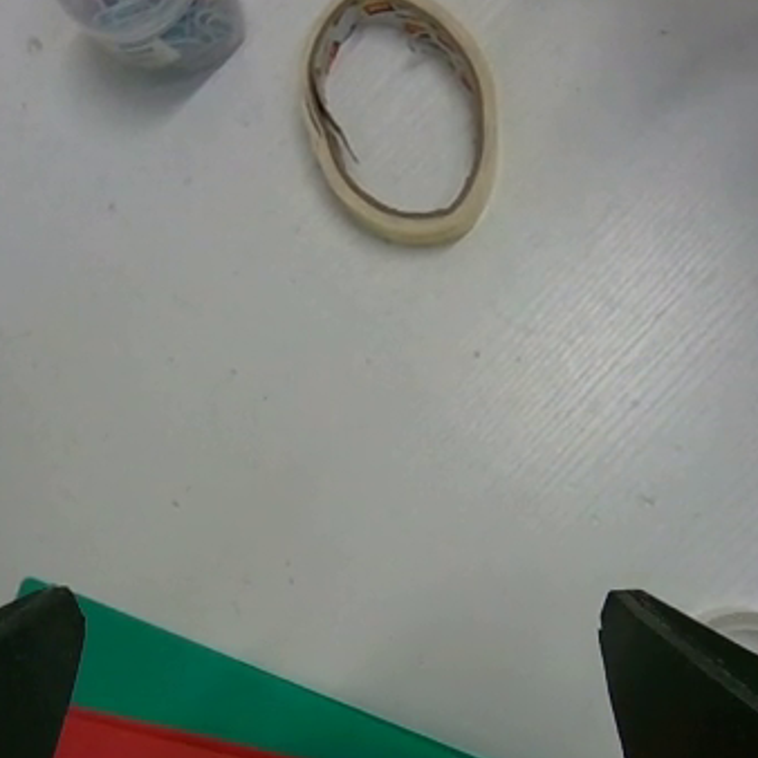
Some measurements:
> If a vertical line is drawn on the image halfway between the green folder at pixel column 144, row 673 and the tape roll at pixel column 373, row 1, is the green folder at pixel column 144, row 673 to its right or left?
left
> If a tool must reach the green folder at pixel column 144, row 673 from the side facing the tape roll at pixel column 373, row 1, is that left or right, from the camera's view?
right
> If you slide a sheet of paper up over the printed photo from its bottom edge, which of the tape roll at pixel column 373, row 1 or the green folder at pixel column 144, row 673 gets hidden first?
the green folder
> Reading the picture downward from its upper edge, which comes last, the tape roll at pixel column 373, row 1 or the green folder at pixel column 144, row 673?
the green folder
